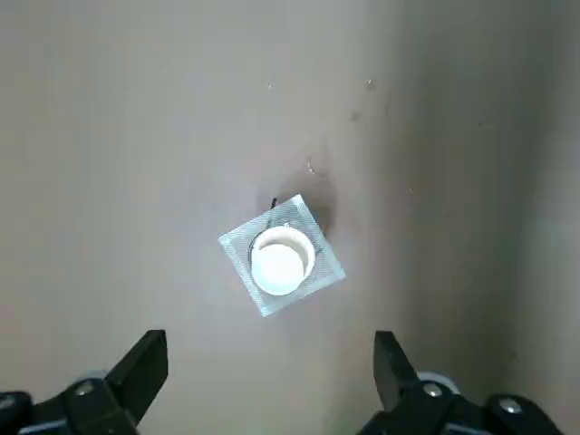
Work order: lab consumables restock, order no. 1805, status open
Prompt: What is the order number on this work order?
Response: 1805

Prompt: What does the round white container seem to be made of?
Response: Ceramic or porcelain, by its look

Prompt: Let me know the depth of the crucible at x=280, y=261. A rough figure will do.
Response: 447 millimeters

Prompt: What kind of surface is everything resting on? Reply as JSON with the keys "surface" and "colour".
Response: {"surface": "plain, smooth, slightly shiny surface", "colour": "grey"}

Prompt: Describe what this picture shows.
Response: A small white cup-like container sits on a pale, textured square on a plain grey surface, with dark gripper parts at the bottom corners.

